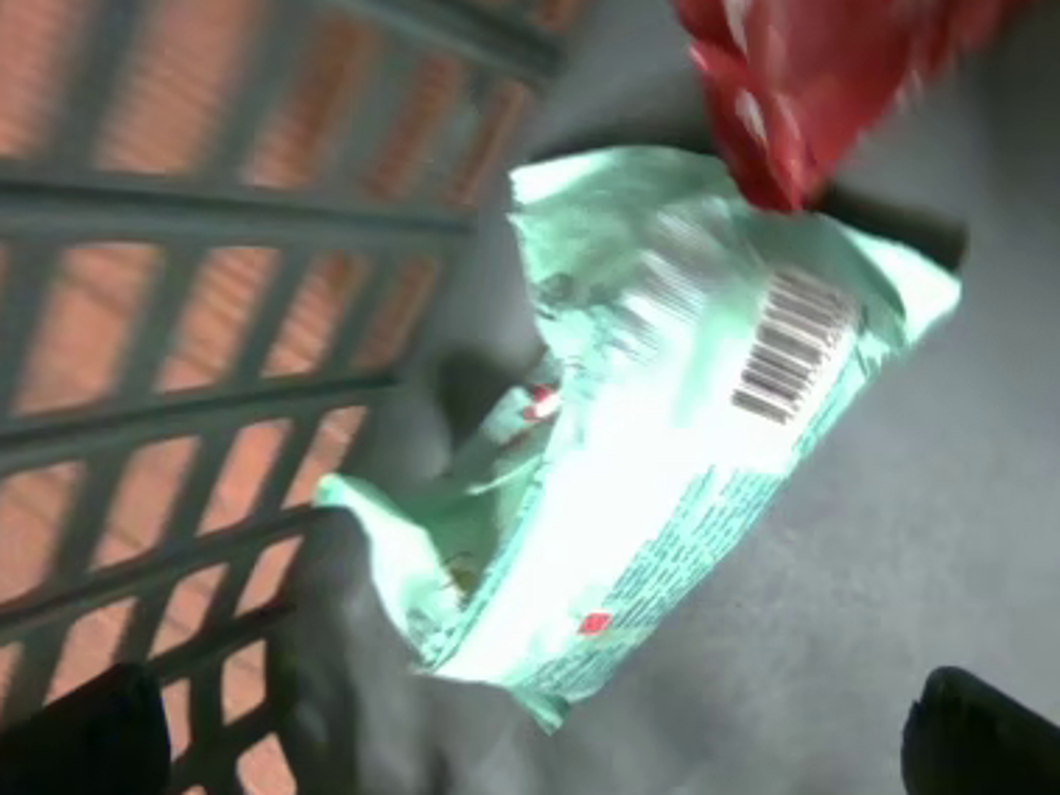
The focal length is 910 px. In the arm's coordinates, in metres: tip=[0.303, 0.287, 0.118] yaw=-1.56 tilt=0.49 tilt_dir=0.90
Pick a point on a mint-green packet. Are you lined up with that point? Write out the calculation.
Mint-green packet: at (678, 438)
Spot straight below the gripper: (664, 550)
Offset right in the picture ~ 0.001 m
Offset up in the picture ~ 0.019 m
Picture right, in the arm's axes = (cos(yaw), sin(yaw)) = (cos(-1.56), sin(-1.56)) = (0.011, -1.000)
Picture up, in the arm's axes = (-sin(yaw), cos(yaw)) = (1.000, 0.011)
Move = offset right * picture right + offset up * picture up = 0.001 * (0.011, -1.000) + 0.019 * (1.000, 0.011) = (0.019, -0.001) m
Goal = tip + move = (0.303, 0.287) + (0.019, -0.001) = (0.322, 0.286) m
Length of the move = sqrt(0.019**2 + (-0.001)**2) = 0.019 m
Lined up (within 0.02 m)? 0.019 < 0.02, so yes
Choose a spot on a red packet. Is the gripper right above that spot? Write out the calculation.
Red packet: at (857, 4)
Spot straight below the gripper: (664, 550)
Offset right in the picture ~ 0.023 m
Offset up in the picture ~ 0.088 m
Picture right, in the arm's axes = (cos(yaw), sin(yaw)) = (cos(-1.56), sin(-1.56)) = (0.011, -1.000)
Picture up, in the arm's axes = (-sin(yaw), cos(yaw)) = (1.000, 0.011)
Move = offset right * picture right + offset up * picture up = 0.023 * (0.011, -1.000) + 0.088 * (1.000, 0.011) = (0.088, -0.022) m
Goal = tip + move = (0.303, 0.287) + (0.088, -0.022) = (0.391, 0.265) m
Length of the move = sqrt(0.088**2 + (-0.022)**2) = 0.091 m
Lined up (within 0.02 m)? 0.091 >= 0.02, so no
